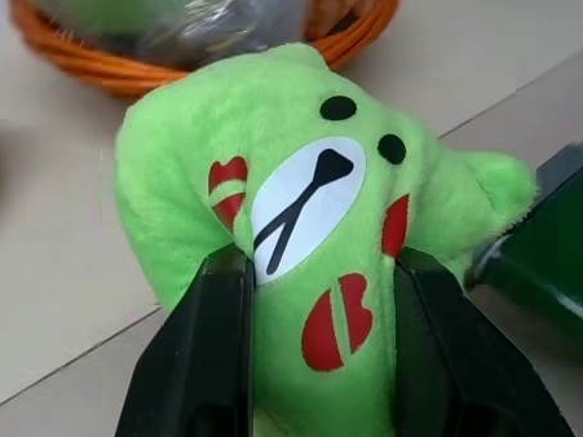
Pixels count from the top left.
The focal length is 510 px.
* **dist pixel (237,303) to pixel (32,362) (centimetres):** 19.6
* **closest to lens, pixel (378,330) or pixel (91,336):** pixel (378,330)
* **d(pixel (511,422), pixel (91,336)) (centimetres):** 21.6
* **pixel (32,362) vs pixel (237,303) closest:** pixel (237,303)
